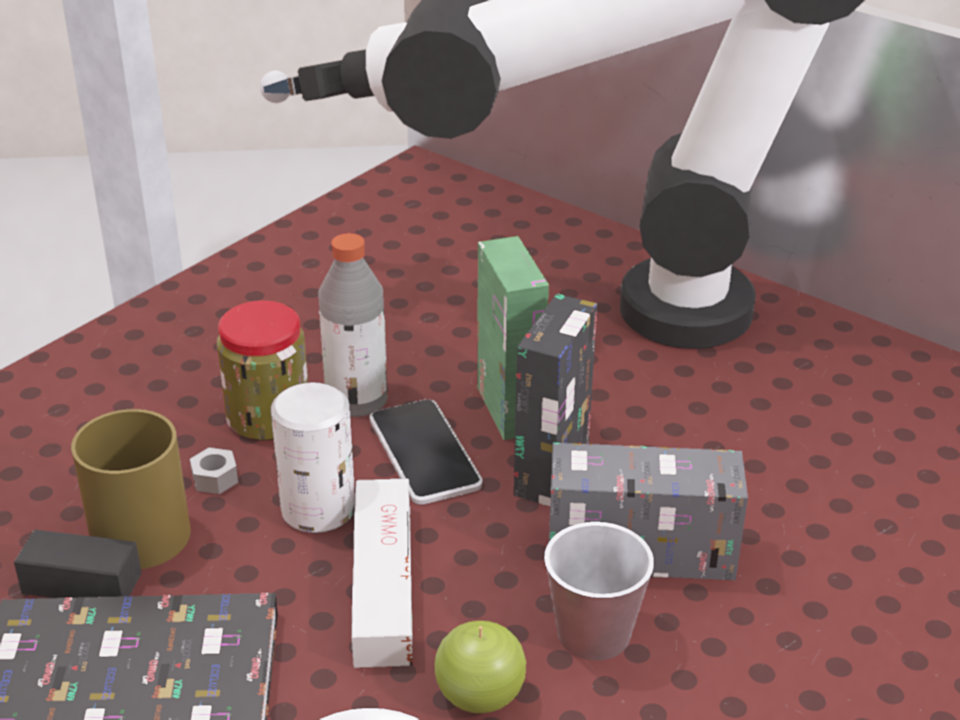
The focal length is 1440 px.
Prompt: From the camera, how far is the can located at [313, 457]?
1. 5.4 m
2. 2.6 m
3. 1.2 m
4. 11.2 m
Response: 3.

Prompt: What distance separates the box located at [505, 322] from the camera?
1. 2.2 m
2. 1.3 m
3. 6.0 m
4. 3.6 m
Response: 2.

Prompt: Looking at this photo, what's the depth of the jar located at [259, 363]?
1. 2.0 m
2. 1.3 m
3. 3.0 m
Response: 2.

Prompt: how far away is the spot at pixel [538, 300] from the camera in this shot
1. 2.3 m
2. 1.3 m
3. 3.9 m
Response: 2.

